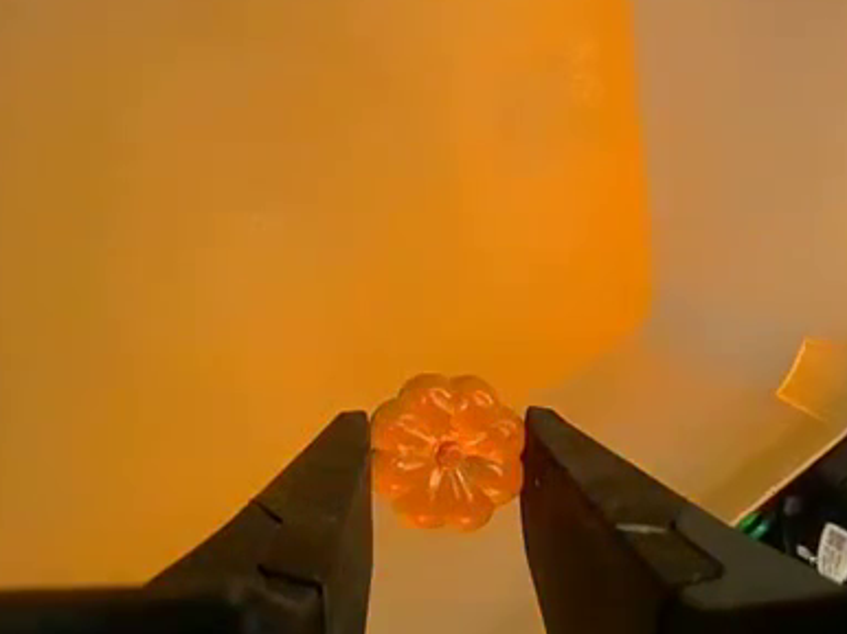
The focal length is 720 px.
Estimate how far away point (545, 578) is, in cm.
9.5
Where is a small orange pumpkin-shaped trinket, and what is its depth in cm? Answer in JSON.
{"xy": [448, 435], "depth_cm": 10.5}
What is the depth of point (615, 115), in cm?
19.6
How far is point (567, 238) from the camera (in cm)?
20.2
